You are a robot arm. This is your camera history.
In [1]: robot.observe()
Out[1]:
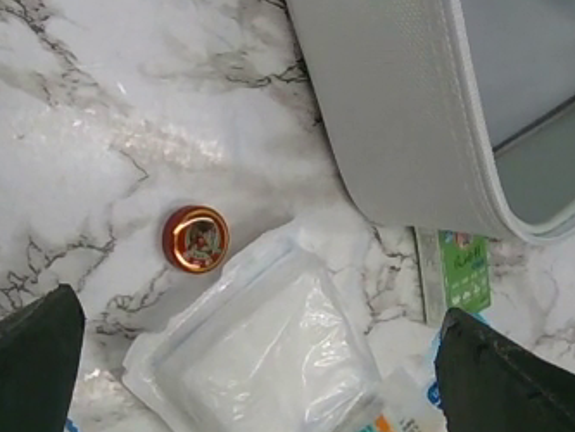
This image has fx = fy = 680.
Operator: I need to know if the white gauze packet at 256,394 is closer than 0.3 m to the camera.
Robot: Yes.
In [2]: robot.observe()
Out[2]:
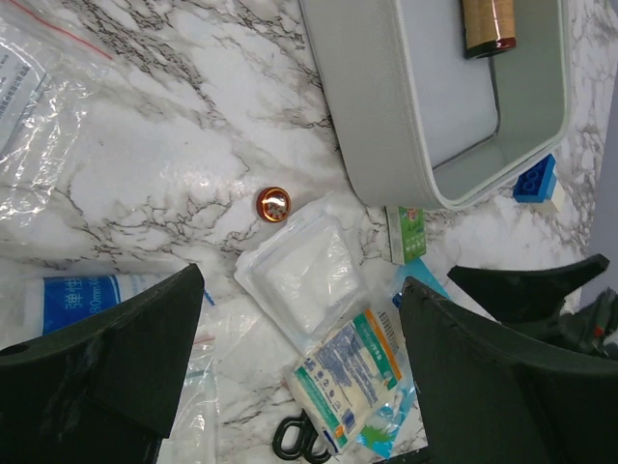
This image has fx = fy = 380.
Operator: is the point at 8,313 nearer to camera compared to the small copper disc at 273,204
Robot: Yes.
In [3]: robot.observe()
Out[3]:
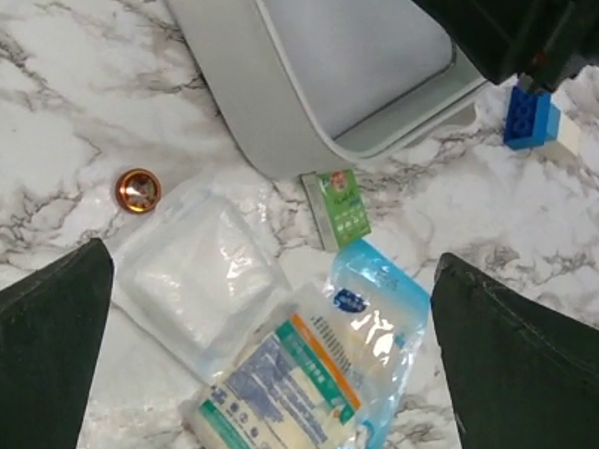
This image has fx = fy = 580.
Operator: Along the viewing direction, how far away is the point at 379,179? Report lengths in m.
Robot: 0.458
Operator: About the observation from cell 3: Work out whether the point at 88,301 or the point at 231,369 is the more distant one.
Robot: point at 231,369
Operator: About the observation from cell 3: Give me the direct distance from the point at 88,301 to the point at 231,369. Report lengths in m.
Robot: 0.245
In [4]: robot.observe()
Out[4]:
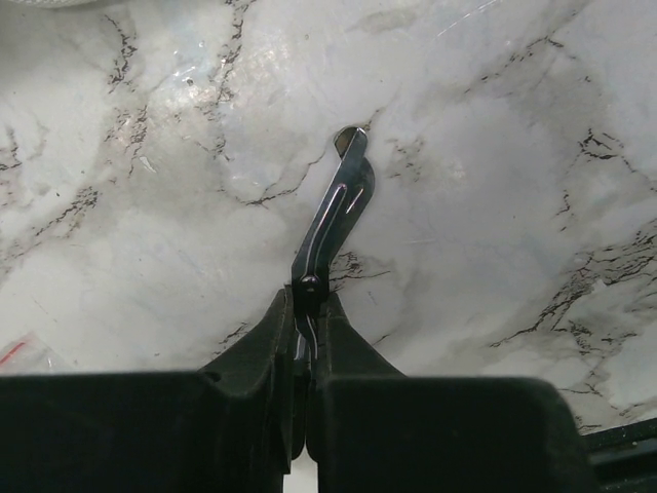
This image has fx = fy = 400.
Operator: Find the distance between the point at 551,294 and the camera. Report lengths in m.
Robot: 0.148
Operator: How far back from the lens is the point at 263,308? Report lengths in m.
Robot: 0.155
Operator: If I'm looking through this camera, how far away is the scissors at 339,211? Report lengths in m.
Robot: 0.137
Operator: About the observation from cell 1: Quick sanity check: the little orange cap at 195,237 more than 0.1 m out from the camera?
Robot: Yes.
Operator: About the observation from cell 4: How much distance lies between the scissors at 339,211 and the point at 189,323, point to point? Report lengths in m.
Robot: 0.075
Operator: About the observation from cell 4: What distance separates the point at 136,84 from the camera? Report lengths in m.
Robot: 0.125
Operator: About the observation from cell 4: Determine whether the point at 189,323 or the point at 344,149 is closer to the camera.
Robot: point at 344,149
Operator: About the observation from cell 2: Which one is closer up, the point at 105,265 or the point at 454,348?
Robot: point at 454,348
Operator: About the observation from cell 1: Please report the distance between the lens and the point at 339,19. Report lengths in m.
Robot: 0.252
